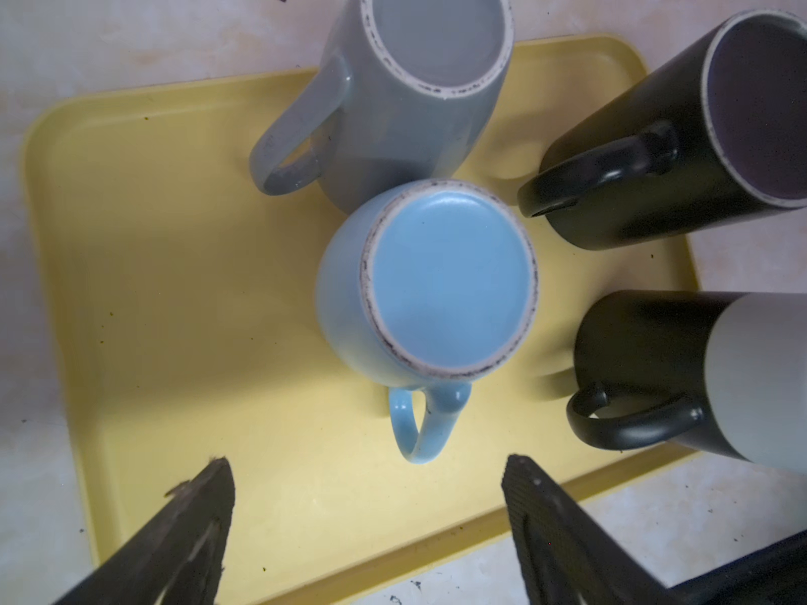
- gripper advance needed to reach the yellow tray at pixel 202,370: 82 mm
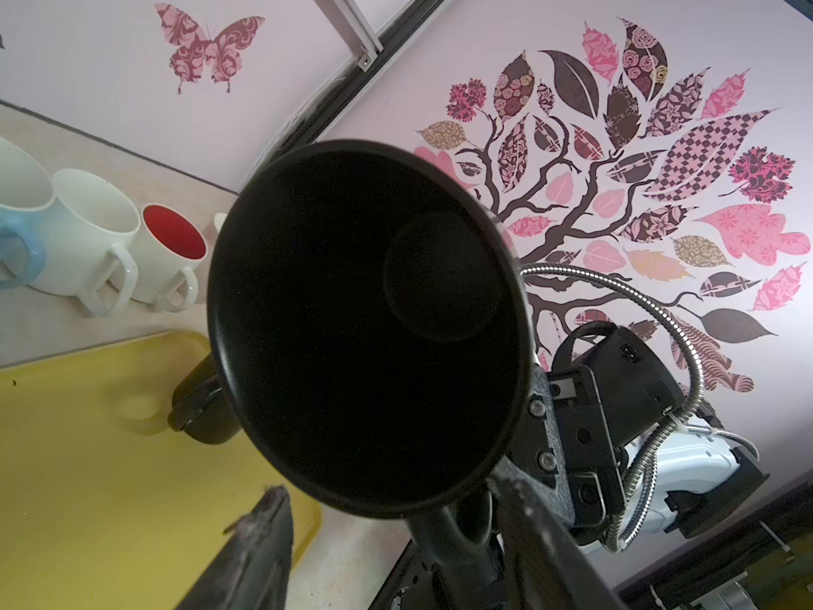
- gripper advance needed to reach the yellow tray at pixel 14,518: 113 mm
